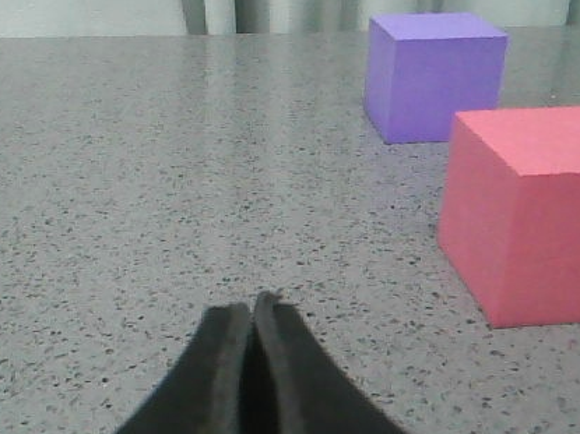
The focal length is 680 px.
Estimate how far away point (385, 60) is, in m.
0.39
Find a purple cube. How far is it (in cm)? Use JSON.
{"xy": [435, 62], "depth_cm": 36.7}
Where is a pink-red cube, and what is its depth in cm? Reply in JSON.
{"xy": [565, 214], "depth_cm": 22.1}
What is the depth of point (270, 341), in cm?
10.0
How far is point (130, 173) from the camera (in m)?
0.36
